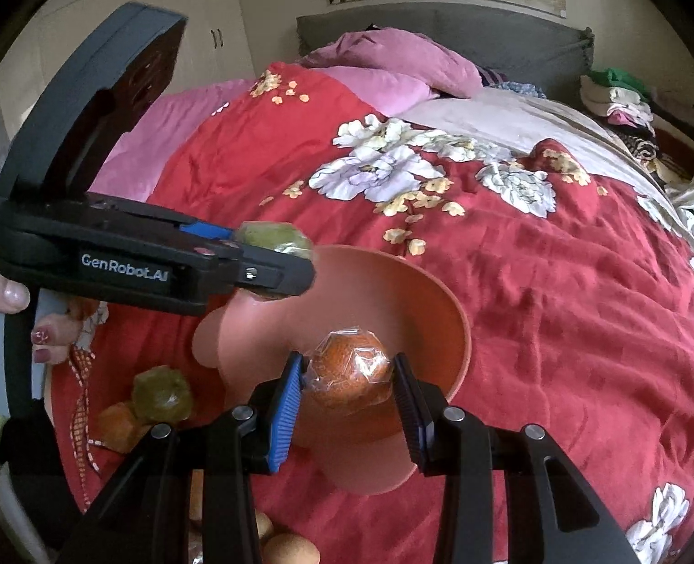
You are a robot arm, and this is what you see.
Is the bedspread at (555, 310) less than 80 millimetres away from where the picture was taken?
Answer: No
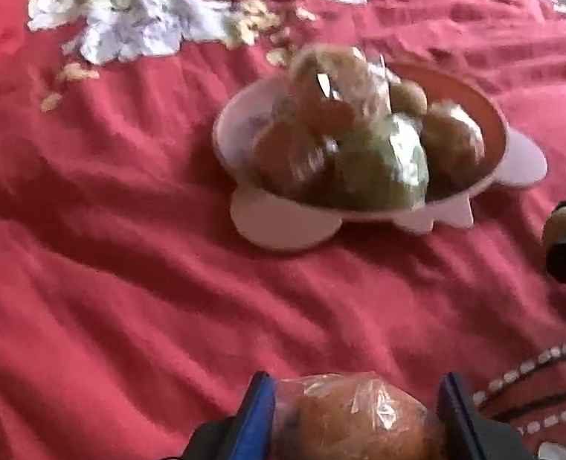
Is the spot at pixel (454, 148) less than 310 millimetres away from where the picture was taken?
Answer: Yes
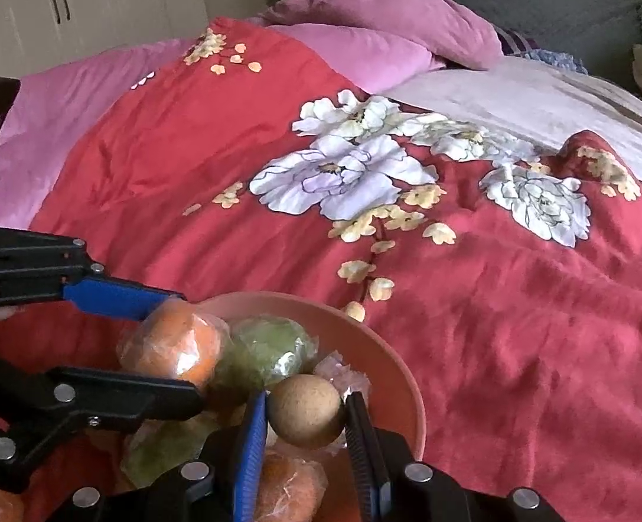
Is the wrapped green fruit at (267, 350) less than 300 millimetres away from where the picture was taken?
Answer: Yes
